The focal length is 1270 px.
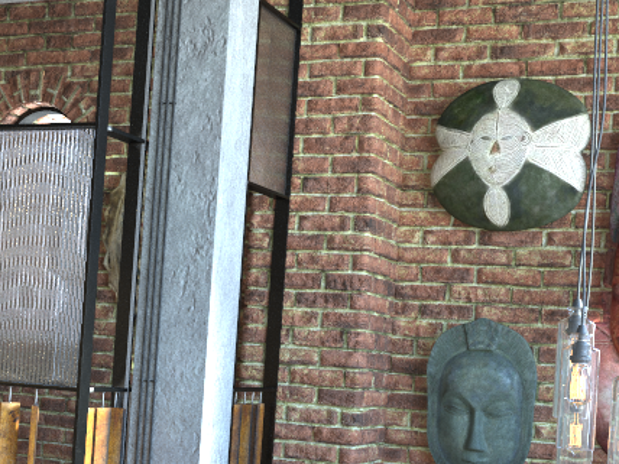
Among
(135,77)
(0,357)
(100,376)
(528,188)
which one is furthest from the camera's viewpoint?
(100,376)

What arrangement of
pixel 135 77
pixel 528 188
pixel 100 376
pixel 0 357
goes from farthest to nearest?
pixel 100 376 → pixel 528 188 → pixel 135 77 → pixel 0 357

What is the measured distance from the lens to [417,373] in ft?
15.3

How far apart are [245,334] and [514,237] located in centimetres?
98

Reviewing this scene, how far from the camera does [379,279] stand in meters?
4.52

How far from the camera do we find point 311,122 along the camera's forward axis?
4.50 meters

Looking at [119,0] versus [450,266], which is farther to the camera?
[119,0]

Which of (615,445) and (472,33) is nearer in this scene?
(615,445)

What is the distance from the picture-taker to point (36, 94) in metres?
5.29

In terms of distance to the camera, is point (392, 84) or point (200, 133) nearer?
point (200, 133)

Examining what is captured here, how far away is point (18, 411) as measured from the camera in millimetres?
3192

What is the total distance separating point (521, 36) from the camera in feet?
15.4

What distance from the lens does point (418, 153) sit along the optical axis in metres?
4.75

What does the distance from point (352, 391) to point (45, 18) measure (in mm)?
2140

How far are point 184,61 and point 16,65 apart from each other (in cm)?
216

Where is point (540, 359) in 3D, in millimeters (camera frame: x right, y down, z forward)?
(774, 439, 4522)

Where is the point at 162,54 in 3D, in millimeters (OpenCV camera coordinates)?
(-393, -474, 3416)

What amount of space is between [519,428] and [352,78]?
1317 mm

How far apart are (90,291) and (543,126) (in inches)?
76.2

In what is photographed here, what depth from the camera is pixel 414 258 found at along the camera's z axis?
4.70 metres

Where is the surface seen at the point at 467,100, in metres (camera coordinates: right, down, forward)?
(0.53, -0.45, 4.59)

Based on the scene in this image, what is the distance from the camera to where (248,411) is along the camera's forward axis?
420 centimetres

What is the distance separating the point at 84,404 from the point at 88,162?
0.61m
